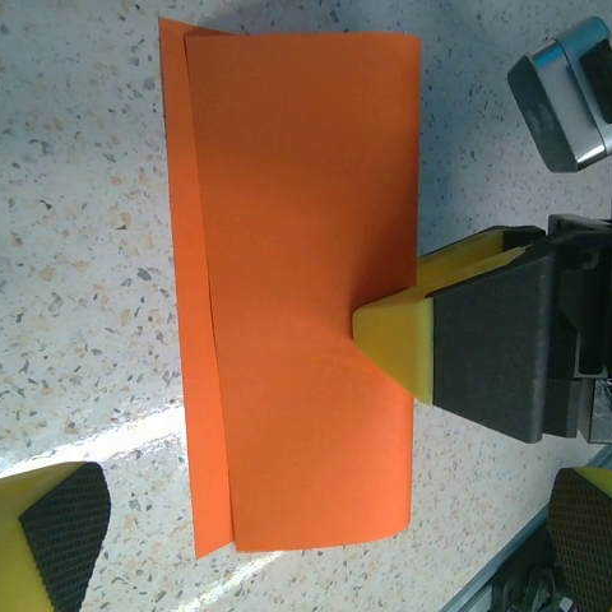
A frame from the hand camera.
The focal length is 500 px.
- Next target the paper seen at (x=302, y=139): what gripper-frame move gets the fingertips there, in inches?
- Left by 0.4 inches / up by 1.8 inches / forward by 4.2 inches
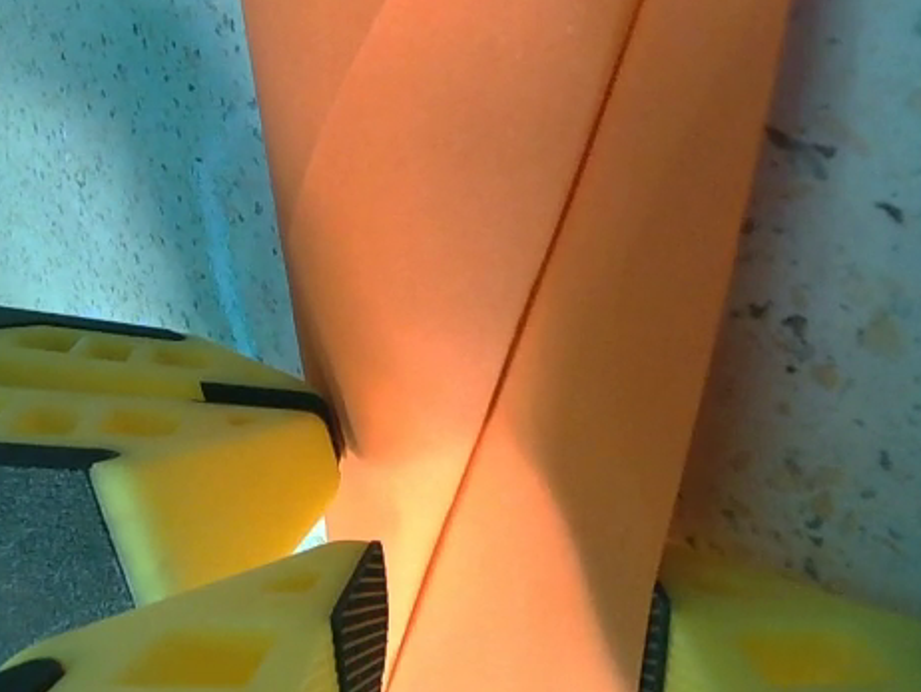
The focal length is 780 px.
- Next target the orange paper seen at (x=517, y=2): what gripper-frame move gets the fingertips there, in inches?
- Right by 0.1 inches / up by 2.5 inches / forward by 0.7 inches
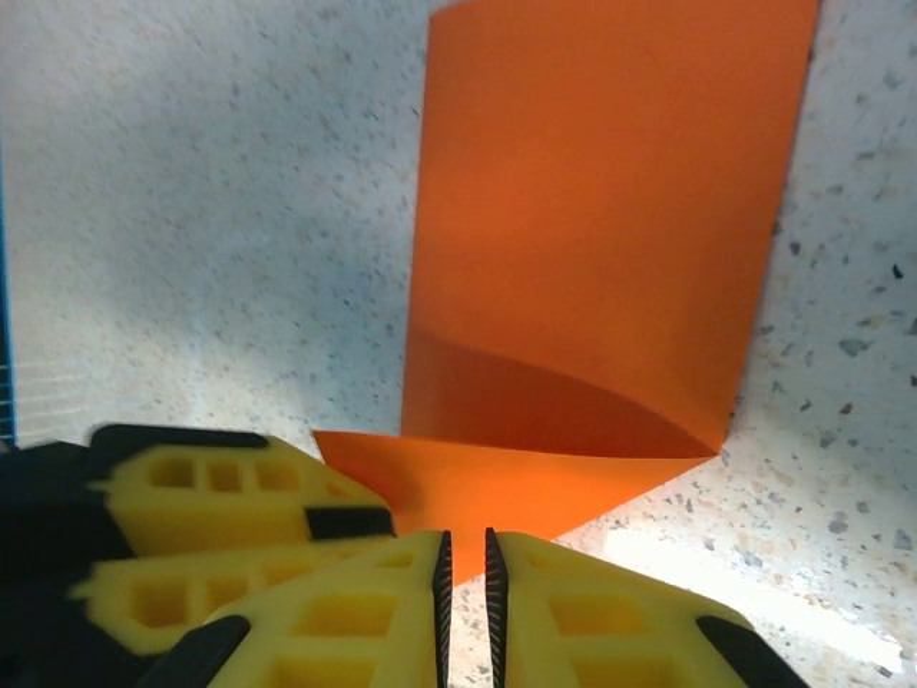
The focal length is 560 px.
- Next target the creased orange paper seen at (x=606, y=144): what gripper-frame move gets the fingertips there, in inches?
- Right by 1.3 inches / up by 2.3 inches / forward by 2.7 inches
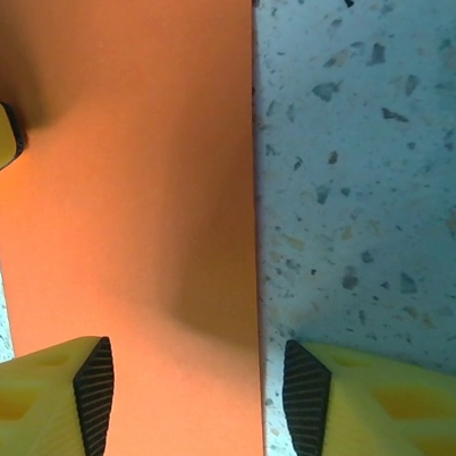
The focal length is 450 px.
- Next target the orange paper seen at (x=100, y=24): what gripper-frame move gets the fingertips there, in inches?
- Left by 0.9 inches / up by 2.4 inches / forward by 1.6 inches
